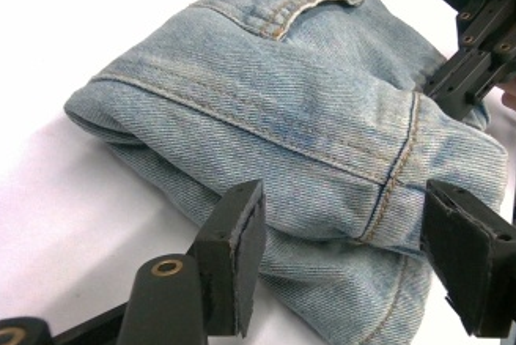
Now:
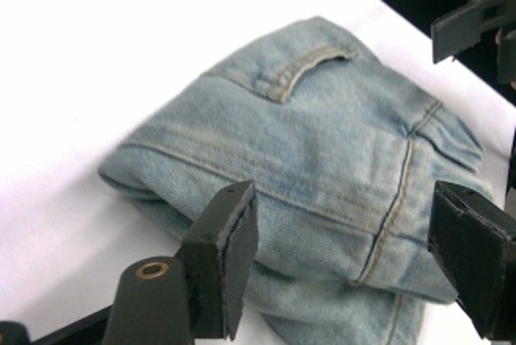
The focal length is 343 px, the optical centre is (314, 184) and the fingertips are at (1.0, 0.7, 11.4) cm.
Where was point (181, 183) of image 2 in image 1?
[161, 122]
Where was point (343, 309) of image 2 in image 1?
[344, 267]
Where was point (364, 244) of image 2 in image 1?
[369, 196]
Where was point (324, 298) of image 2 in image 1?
[323, 256]
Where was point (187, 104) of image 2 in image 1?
[169, 35]
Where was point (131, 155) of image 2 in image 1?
[102, 89]
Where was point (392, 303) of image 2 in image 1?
[397, 263]
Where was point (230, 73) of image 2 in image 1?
[219, 5]
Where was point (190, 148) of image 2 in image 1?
[170, 82]
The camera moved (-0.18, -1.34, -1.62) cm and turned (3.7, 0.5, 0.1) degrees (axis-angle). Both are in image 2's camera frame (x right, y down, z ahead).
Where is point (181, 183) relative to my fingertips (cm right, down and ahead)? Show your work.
In image 1: (161, 122)
Lens distortion: small
With the camera's turn undone = (161, 122) rotated by (-3.7, -0.5, -0.1) degrees = (159, 145)
Shift in y = 145 - 183 = -38 px
Pixels from centre = 145 - 184 = -39 px
Depth = (focal length × move down - pixels from centre × move ahead) / shift = (343 × (-1.34) - (-39) × (-1.62)) / (-38) = (-459.62 - 63.18) / (-38) = -522.8 / (-38) = 13.8 cm
Right of the camera = (x - centre x) × depth / focal length = (181 - 314) × 13.8 / 343 = -5.4 cm
Down from the camera = (y - centre y) × depth / focal length = (183 - 184) × 13.8 / 343 = 0.0 cm
From the fingertips = (right, down, depth) - fingertips = (-5.4, 0.0, 13.8) - (1.0, 0.7, 11.4) = (-6.4, -0.7, 2.4) cm
If I closed now, would that point be between the fingertips? no
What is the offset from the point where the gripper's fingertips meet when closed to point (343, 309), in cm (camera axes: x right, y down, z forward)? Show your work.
In image 1: (344, 267)
Lens distortion: small
With the camera's turn undone = (344, 267) rotated by (-3.7, -0.5, -0.1) degrees = (342, 291)
Shift in y = 291 - 309 = -18 px
Pixels from centre = 291 - 184 = 107 px
Depth = (focal length × move down - pixels from centre × move ahead) / shift = (343 × (-1.34) - 107 × (-1.62)) / (-18) = (-459.62 - (-173.34)) / (-18) = -286.28 / (-18) = 15.9 cm
Right of the camera = (x - centre x) × depth / focal length = (343 - 314) × 15.9 / 343 = 1.3 cm
Down from the camera = (y - centre y) × depth / focal length = (309 - 184) × 15.9 / 343 = 5.8 cm
From the fingertips = (right, down, depth) - fingertips = (1.3, 5.8, 15.9) - (1.0, 0.7, 11.4) = (0.3, 5.1, 4.5) cm
If I closed now, would that point be between the fingertips? no
